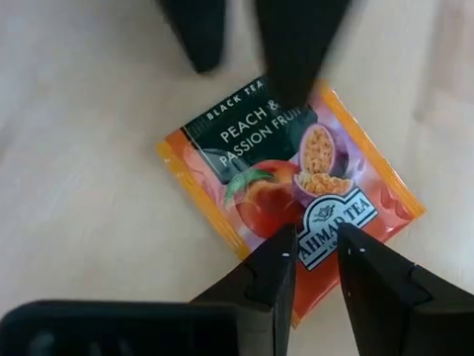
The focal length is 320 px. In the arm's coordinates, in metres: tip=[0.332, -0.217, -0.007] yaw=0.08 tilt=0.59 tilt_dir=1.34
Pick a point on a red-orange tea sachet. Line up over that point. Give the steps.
Red-orange tea sachet: pixel (288, 183)
Where the gripper would land: (305, 236)
Offset right in the picture ≈ -0.008 m
Offset up in the picture ≈ 0.017 m
Picture right, in the arm's axes = (cos(yaw), sin(yaw)) = (cos(0.08), sin(0.08)) = (0.997, 0.080)
Picture up, in the arm's axes = (-sin(yaw), cos(yaw)) = (-0.080, 0.997)
Move = offset right · picture right + offset up · picture up = -0.008 · (0.997, 0.080) + 0.017 · (-0.080, 0.997) = (-0.009, 0.016) m
Target = tip + move = (0.332, -0.217) + (-0.009, 0.016) = (0.323, -0.201) m
Distance to move = √((-0.009)² + 0.016²) = 0.018 m
Lined up before the move (within 0.02 m)? 0.018 < 0.02, so yes
